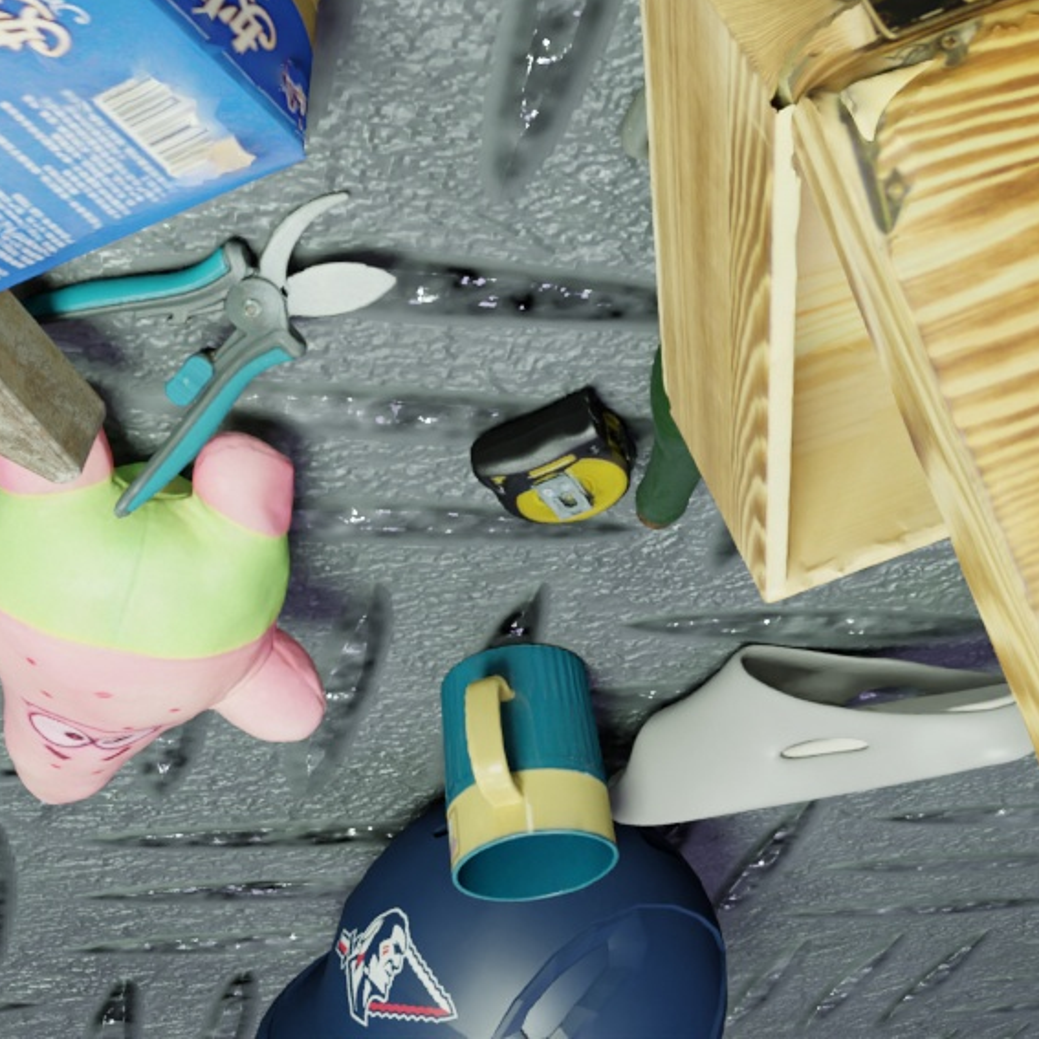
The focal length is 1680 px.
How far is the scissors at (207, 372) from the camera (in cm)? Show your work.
Edge pixels: (41, 316), (343, 193)
Real span across the view: about 11.7 cm
Apparent span = sqrt((343 - 41)^2 + (316 - 193)^2) = 326 px
Depth = focal length * real span / apparent span = 1680 * 11.7 / 326 = 60.3 cm
